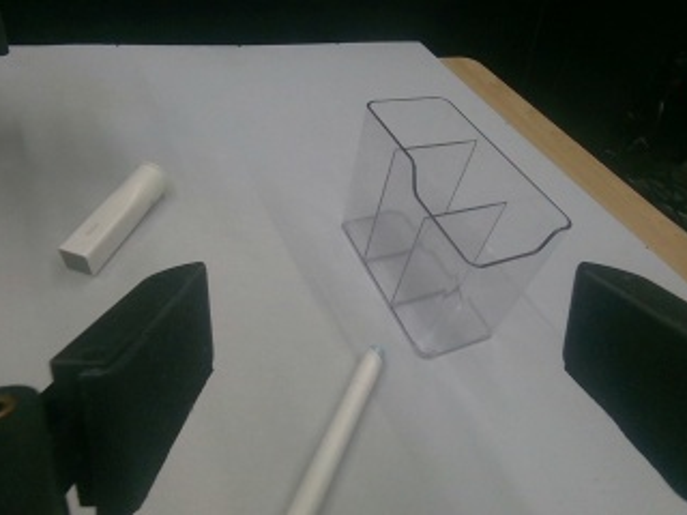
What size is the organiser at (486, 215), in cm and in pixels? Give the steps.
Actual size ≈ 13.3 cm
Edge pixels: (359, 151), (512, 305)
Size in pixels = √((512 − 359)² + (305 − 151)²) = 217 px
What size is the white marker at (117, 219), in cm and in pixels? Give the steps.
Actual size ≈ 8.9 cm
Edge pixels: (70, 267), (162, 175)
Size in pixels = √((162 − 70)² + (267 − 175)²) = 130 px
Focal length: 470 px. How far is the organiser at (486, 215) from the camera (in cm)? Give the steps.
Depth = focal length × actual size / size in pixels = 470 × 13.3 / 217 = 28.8 cm
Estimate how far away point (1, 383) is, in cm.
23.3
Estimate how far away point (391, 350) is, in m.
0.29
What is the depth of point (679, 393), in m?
0.07
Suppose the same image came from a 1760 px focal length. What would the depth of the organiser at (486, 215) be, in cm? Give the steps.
Depth = focal length × actual size / size in pixels = 1760 × 13.3 / 217 = 107.9 cm
